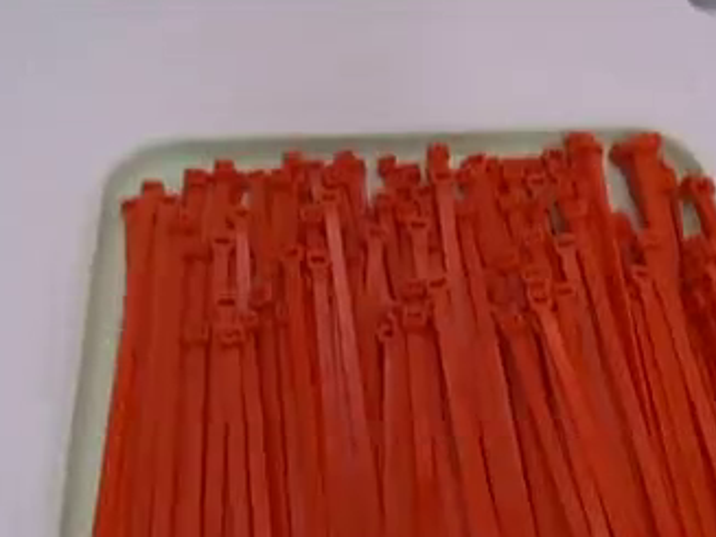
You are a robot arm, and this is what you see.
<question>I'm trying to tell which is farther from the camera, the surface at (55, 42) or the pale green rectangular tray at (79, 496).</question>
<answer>the surface at (55, 42)</answer>
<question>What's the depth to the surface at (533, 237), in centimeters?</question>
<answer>35.2 centimeters</answer>
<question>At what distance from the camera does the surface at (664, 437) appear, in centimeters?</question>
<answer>29.4 centimeters</answer>
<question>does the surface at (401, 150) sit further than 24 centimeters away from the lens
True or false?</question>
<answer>true</answer>
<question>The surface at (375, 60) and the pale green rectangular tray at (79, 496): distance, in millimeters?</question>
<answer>259 millimeters</answer>
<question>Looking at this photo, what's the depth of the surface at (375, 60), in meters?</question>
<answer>0.446 meters</answer>
